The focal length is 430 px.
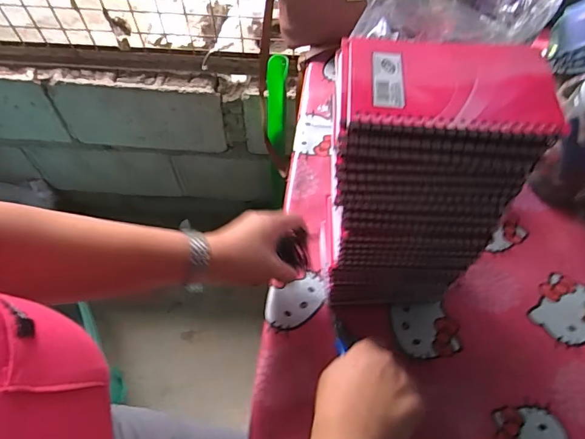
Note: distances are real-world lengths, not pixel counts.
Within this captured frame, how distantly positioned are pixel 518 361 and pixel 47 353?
45.0 centimetres

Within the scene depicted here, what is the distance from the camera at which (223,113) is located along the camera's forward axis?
3.346 feet

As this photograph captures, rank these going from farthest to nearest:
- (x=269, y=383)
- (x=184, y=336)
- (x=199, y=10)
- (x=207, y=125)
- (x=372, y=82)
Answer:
(x=199, y=10), (x=184, y=336), (x=207, y=125), (x=269, y=383), (x=372, y=82)

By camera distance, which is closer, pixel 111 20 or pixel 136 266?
pixel 136 266

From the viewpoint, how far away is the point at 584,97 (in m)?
0.495

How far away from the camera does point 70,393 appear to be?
0.240 meters

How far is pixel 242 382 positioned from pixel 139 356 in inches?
11.33

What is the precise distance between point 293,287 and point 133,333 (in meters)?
0.848

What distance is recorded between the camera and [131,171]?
46.78 inches

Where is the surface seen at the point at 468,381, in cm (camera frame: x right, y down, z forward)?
(18.5, 17.0, 45.5)

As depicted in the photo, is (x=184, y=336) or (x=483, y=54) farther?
(x=184, y=336)

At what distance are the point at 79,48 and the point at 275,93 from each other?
1.527 ft

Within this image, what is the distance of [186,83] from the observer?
3.180 feet

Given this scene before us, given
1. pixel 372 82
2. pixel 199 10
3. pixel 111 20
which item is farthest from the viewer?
pixel 199 10

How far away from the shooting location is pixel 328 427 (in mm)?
344

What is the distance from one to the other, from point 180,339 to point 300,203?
78.9 cm

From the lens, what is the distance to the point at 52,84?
981 mm

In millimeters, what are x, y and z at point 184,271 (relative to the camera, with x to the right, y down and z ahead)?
(-100, 49, 402)

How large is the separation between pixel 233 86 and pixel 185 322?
656 mm

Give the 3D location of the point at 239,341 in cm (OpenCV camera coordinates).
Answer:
(-14.6, 33.5, 119.4)

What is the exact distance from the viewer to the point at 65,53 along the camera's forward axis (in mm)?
969

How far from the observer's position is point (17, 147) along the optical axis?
114.2 centimetres

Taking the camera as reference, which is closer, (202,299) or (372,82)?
(372,82)
